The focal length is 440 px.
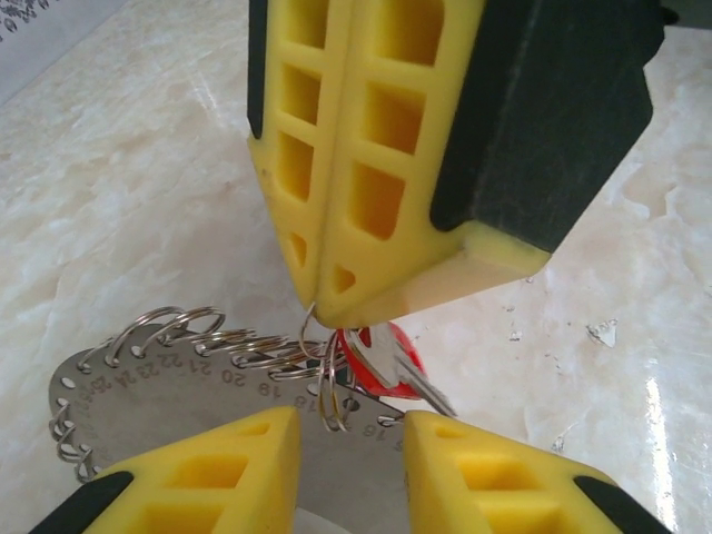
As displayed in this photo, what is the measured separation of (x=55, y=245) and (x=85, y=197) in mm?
51

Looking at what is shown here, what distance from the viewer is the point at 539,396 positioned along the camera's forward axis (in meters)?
0.20

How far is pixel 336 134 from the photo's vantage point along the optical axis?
6.6 centimetres

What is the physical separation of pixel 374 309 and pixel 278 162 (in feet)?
0.10

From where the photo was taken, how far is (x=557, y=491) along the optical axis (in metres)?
0.06

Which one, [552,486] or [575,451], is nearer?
[552,486]

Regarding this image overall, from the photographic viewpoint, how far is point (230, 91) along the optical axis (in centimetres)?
42.5

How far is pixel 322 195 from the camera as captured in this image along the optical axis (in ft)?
0.24

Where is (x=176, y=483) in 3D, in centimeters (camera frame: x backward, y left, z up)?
(-6.7, 2.7, -3.3)

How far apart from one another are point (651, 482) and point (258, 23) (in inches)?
8.51

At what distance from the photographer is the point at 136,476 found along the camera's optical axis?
0.209ft

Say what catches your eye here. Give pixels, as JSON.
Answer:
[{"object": "red tag", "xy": [372, 377]}, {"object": "keyring plate", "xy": [167, 389]}]

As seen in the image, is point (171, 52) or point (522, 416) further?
point (171, 52)

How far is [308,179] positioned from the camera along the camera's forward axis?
82 mm

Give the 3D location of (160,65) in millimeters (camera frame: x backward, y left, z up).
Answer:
(-486, 210, 230)

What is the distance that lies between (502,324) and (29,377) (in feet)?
0.91

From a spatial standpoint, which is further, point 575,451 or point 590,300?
point 590,300

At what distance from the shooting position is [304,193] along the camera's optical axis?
82mm
